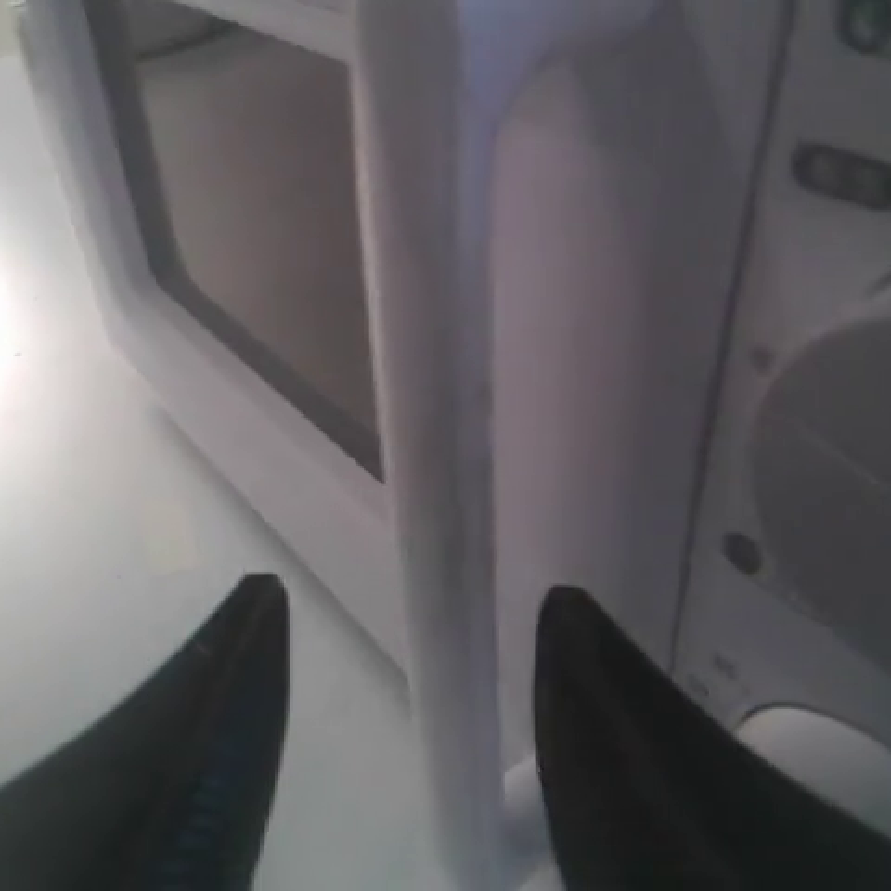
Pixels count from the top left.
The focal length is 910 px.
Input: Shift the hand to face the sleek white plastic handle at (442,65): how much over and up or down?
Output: Right: 0.4cm / up: 7.2cm.
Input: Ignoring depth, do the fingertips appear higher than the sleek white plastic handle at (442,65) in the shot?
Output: No.
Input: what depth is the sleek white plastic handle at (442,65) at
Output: 9.8cm.
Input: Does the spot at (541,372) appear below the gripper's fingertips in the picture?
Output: No.
